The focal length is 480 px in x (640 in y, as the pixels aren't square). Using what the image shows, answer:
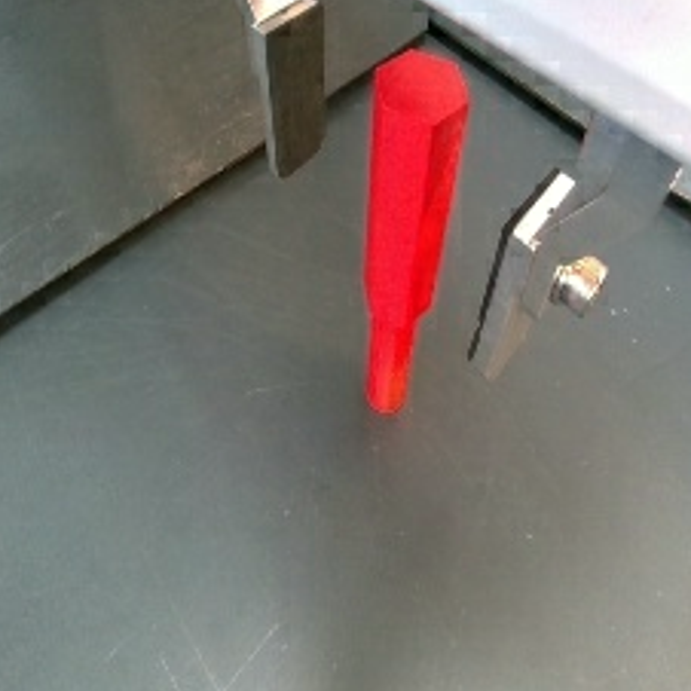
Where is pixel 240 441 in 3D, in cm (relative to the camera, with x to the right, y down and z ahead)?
(-3.9, 2.7, 17.8)

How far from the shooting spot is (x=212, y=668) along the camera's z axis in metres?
0.14

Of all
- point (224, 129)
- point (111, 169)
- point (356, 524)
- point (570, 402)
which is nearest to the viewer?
point (356, 524)

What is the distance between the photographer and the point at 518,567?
15.9 centimetres

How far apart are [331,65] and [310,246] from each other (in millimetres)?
93

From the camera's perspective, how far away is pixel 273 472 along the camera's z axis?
172 millimetres

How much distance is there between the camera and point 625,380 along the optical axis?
0.19 metres

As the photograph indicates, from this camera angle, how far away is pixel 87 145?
20.3cm

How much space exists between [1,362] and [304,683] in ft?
0.49

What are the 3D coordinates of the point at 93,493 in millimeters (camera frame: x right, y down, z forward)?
(-88, 39, 168)

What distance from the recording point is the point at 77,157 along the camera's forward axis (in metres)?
0.20

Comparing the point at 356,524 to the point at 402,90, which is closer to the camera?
the point at 402,90

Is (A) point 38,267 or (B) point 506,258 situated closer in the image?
(B) point 506,258

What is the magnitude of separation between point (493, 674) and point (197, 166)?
199mm

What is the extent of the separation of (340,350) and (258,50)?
0.329ft

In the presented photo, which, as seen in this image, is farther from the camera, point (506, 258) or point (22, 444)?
point (22, 444)

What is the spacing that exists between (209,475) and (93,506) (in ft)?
0.13

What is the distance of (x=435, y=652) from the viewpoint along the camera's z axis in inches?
5.79

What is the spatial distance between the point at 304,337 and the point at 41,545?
0.11 metres

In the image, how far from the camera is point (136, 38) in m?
0.21

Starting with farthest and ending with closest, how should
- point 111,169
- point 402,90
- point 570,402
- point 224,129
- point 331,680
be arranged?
point 224,129, point 111,169, point 570,402, point 331,680, point 402,90

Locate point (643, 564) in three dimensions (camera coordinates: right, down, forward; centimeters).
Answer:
(10.1, 5.5, 15.9)

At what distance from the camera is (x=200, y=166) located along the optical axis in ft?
0.75
